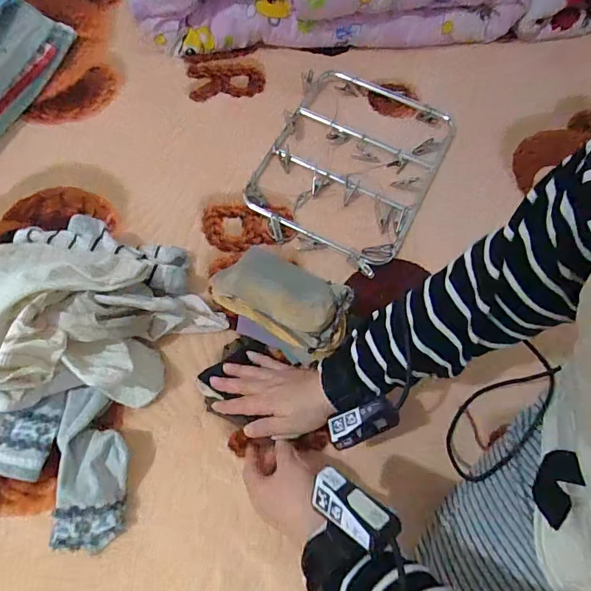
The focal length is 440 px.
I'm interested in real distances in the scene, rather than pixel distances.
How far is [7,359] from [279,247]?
0.369 metres

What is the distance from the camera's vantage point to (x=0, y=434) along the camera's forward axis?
0.491 metres

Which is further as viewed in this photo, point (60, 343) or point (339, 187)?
point (339, 187)

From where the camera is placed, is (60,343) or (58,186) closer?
(60,343)

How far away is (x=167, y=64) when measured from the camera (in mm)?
767

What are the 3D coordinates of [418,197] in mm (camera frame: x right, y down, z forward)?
(197, -159, 699)

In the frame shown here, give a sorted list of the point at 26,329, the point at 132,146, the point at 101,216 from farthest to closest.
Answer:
the point at 132,146 → the point at 101,216 → the point at 26,329

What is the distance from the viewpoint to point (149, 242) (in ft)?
2.120

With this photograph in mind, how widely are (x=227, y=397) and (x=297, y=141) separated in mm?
429

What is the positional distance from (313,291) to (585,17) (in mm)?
866

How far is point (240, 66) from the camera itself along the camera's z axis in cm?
79.3

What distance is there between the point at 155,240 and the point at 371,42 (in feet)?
1.882

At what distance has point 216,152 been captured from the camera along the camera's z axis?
2.395ft

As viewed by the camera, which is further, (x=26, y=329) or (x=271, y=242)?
(x=271, y=242)

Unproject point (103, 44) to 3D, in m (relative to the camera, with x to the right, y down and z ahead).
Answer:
(-0.361, -0.472, 0.784)

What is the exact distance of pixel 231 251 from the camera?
649mm

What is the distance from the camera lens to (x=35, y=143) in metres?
0.679

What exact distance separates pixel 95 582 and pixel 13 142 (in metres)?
0.622

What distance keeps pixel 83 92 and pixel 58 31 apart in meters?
0.115

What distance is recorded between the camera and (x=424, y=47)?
2.807 ft

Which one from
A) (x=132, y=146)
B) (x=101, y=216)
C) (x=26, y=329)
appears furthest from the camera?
(x=132, y=146)

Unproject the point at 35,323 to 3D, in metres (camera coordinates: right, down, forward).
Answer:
(-0.281, 0.029, 0.472)

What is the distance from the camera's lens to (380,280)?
642mm
